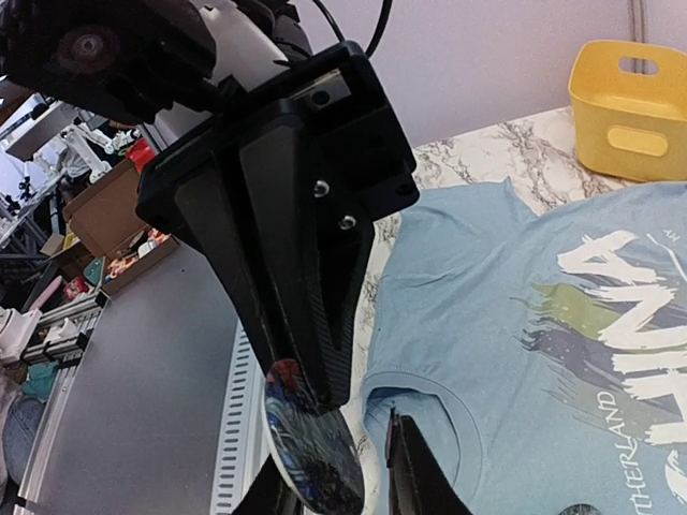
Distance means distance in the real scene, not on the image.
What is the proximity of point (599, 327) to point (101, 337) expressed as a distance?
2.505 feet

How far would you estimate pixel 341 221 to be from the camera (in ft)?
0.42

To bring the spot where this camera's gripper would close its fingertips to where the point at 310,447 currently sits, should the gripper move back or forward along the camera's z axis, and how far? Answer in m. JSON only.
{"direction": "back", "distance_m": 0.019}

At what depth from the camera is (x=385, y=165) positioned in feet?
0.44

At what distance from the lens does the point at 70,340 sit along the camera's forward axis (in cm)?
59.6

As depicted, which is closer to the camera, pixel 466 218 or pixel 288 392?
pixel 288 392

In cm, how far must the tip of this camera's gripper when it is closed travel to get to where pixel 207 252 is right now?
6.6

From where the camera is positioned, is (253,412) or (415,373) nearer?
(415,373)

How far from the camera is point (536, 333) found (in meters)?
0.32

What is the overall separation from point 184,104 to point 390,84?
0.59 m

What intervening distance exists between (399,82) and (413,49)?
0.07m

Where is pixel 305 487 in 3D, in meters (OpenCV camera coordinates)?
(-0.006, 0.046, 0.064)

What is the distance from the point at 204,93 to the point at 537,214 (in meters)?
0.43

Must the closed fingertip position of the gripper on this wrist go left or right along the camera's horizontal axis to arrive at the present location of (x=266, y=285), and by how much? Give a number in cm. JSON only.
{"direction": "left", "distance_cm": 1.9}

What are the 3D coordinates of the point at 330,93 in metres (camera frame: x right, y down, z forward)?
(-0.002, -0.053, 0.114)

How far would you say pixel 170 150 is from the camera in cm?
12.9

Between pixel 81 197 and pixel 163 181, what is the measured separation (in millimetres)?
744

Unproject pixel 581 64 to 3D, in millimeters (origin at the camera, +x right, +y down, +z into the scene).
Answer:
(414, -319, 468)

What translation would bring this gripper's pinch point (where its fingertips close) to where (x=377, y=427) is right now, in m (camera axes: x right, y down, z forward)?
(0.037, 0.104, 0.214)

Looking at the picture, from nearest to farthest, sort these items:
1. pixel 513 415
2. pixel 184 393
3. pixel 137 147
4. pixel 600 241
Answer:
pixel 513 415, pixel 600 241, pixel 184 393, pixel 137 147

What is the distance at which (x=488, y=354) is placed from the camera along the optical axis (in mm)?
322

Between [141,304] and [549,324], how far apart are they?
640 mm

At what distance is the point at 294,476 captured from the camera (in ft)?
0.21

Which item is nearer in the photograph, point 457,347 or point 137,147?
point 457,347

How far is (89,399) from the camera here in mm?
484

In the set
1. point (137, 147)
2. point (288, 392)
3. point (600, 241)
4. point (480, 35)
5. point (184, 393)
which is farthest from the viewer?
point (137, 147)

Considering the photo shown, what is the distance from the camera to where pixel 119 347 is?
1.804ft
